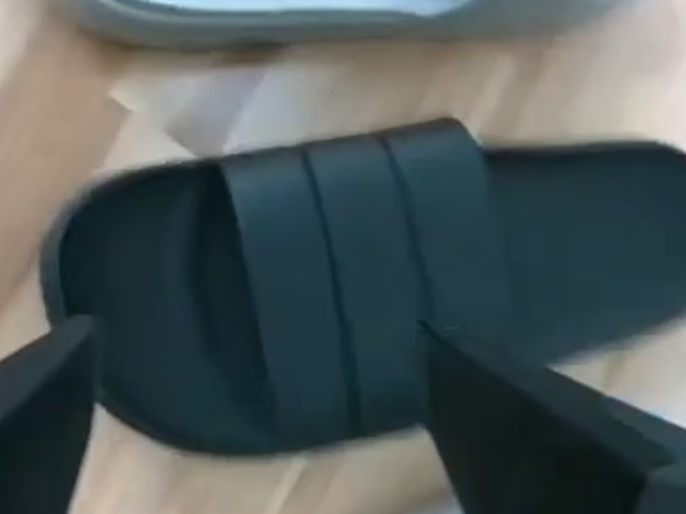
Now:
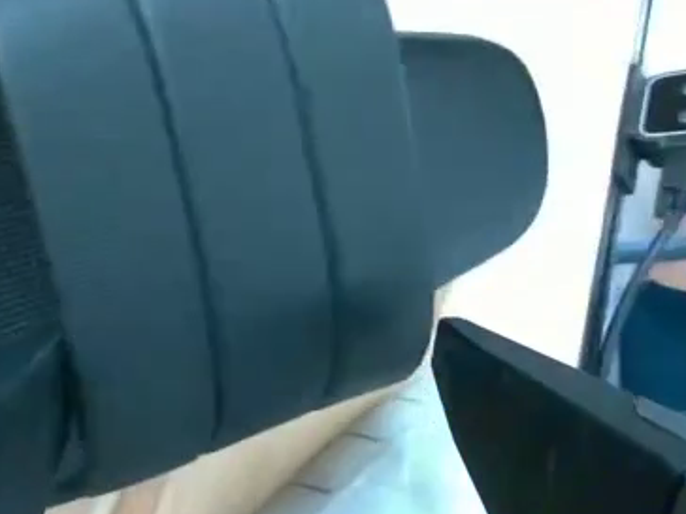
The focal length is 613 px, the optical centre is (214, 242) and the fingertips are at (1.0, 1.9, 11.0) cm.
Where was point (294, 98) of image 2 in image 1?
[409, 235]
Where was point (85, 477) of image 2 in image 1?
[272, 441]
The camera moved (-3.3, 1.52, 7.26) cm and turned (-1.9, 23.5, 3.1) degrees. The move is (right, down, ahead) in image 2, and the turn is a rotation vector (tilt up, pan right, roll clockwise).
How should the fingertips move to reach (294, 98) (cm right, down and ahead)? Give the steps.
Match in image 1: (409, 235)
Lens distortion: small
With the camera's turn undone = (409, 235) rotated by (1.9, -23.5, -3.1) degrees = (150, 212)
Parallax in x = 150 - 294 = -144 px
Pixels from centre = 150 - 214 = -64 px
Depth = (focal length * move right - pixels from centre * move ahead) / parallax = (613 * (-3.3) - (-64) * 7.26) / (-144) = (-2022.9 - (-464.64)) / (-144) = -1558.26 / (-144) = 10.8 cm
Right of the camera = (x - centre x) * depth / focal length = (294 - 214) * 10.8 / 613 = 1.4 cm
Down from the camera = (y - centre y) * depth / focal length = (98 - 242) * 10.8 / 613 = -2.5 cm
From the fingertips = (right, down, depth) - fingertips = (1.4, -2.5, 10.8) - (1.0, 1.9, 11.0) = (0.4, -4.4, -0.2) cm
If I closed now, would that point be between the fingertips? no
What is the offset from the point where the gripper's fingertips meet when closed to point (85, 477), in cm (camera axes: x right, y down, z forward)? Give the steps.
Match in image 1: (272, 441)
Lens distortion: small
With the camera's turn undone = (272, 441) rotated by (1.9, -23.5, -3.1) degrees = (25, 430)
Parallax in x = 25 - 85 = -60 px
Pixels from centre = 25 - 214 = -189 px
Depth = (focal length * move right - pixels from centre * move ahead) / parallax = (613 * (-3.3) - (-189) * 7.26) / (-60) = (-2022.9 - (-1372.14)) / (-60) = -650.76 / (-60) = 10.8 cm
Right of the camera = (x - centre x) * depth / focal length = (85 - 214) * 10.8 / 613 = -2.3 cm
Down from the camera = (y - centre y) * depth / focal length = (477 - 242) * 10.8 / 613 = 4.1 cm
From the fingertips = (right, down, depth) - fingertips = (-2.3, 4.1, 10.8) - (1.0, 1.9, 11.0) = (-3.3, 2.2, -0.2) cm
If I closed now, would that point be between the fingertips? no
